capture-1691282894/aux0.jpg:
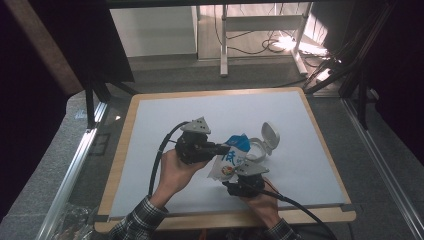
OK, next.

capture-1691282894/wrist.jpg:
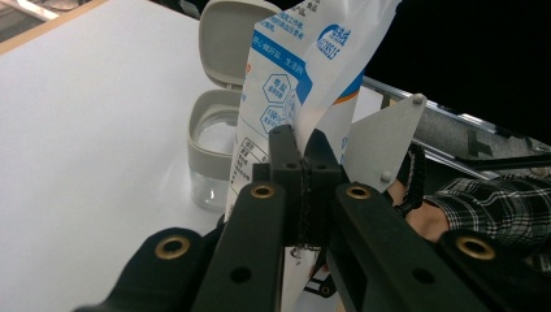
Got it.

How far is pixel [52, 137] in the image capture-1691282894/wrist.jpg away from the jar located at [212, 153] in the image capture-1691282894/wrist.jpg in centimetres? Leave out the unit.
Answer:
22.4
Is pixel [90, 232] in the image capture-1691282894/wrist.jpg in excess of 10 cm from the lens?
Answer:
yes
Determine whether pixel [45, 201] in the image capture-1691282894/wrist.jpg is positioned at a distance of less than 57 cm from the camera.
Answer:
yes
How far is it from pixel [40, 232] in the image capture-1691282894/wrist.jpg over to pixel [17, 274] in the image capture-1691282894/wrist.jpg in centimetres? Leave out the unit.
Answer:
3.7
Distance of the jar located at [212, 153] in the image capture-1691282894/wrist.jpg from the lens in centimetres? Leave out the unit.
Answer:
22.0
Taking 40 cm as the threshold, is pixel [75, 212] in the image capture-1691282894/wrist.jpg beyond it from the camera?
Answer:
no
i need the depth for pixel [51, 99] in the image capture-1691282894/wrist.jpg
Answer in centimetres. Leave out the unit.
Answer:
34.4
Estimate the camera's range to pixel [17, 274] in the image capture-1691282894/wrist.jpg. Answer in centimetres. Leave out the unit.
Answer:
23.4
